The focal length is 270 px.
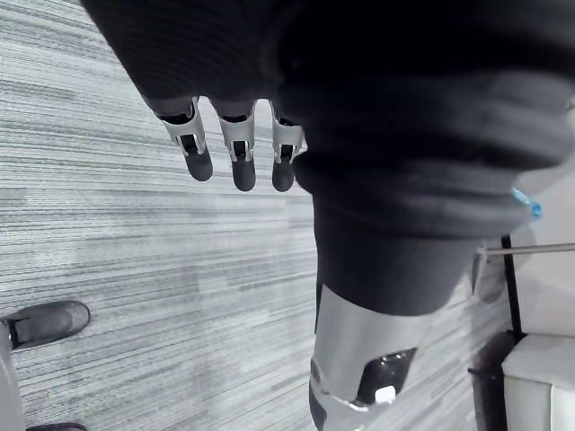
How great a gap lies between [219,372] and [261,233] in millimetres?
341

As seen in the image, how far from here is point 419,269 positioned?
0.064 metres

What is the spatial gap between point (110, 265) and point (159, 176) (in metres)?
0.202

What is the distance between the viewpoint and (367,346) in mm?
73

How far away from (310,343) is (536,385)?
1.219 meters

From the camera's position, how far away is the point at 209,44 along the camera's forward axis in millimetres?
65

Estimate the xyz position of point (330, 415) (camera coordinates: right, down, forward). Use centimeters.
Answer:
(1.2, 6.3, 9.0)

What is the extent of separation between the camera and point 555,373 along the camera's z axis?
3.890 ft

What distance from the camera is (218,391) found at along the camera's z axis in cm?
61.5

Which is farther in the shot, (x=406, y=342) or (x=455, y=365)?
(x=455, y=365)

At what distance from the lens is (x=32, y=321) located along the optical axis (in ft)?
1.452

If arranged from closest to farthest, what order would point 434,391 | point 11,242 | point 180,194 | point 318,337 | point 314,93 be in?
point 314,93, point 318,337, point 11,242, point 180,194, point 434,391

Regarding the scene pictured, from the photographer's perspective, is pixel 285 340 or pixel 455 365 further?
pixel 455 365

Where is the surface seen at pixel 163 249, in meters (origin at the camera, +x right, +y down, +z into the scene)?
(-0.277, 0.053, 0.576)

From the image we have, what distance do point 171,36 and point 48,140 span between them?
60.2cm

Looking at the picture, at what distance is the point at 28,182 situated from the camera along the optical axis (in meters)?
0.467

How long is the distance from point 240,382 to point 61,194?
21.41 inches

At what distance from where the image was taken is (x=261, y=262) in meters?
0.713

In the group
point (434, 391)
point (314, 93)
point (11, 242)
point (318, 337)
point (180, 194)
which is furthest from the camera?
point (434, 391)

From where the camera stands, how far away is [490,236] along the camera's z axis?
6.5 centimetres

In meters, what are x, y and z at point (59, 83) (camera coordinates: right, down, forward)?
(-0.438, -0.262, 0.502)

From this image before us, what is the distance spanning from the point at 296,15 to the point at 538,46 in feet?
0.136

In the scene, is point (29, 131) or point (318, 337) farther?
point (29, 131)
